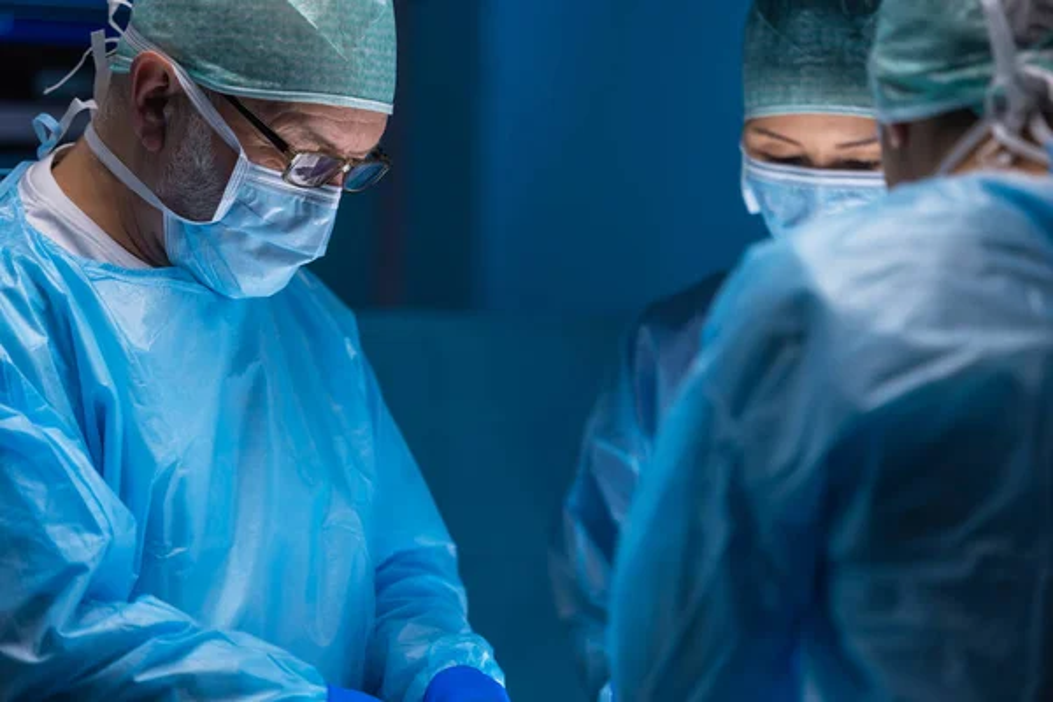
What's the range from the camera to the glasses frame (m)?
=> The glasses frame appears at a camera distance of 1.34 metres.
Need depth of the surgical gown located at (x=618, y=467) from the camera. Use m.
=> The distance between the lens and the surgical gown located at (x=618, y=467) is 1.62 metres.
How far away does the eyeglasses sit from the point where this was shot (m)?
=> The camera sees the eyeglasses at a depth of 1.36 metres.
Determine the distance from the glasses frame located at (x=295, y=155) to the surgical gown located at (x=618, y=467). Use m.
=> The 3D distance between the glasses frame located at (x=295, y=155) and the surgical gown located at (x=618, y=467) comes to 0.42 metres.
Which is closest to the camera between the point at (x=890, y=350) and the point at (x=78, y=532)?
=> Between the point at (x=890, y=350) and the point at (x=78, y=532), the one that comes first in depth is the point at (x=890, y=350).
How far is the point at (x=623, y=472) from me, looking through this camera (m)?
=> In camera coordinates, the point at (x=623, y=472) has a depth of 1.61 metres.
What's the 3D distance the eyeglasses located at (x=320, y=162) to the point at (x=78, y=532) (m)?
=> The straight-line distance between the eyeglasses located at (x=320, y=162) and the point at (x=78, y=532) is 0.31 metres.
